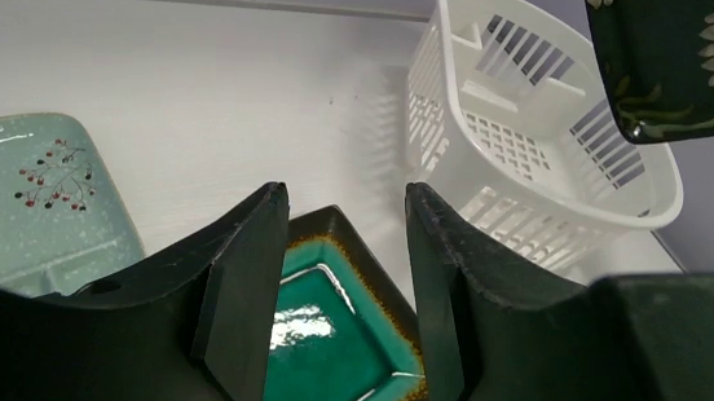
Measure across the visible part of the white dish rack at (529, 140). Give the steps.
Actual size ≈ 36.1 cm
Edges: (414, 58), (672, 221)
Size in pixels = √((672 − 414)² + (221 − 58)²) = 305 px
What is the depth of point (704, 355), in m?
0.03
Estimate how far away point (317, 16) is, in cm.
79.8
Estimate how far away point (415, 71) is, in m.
0.71
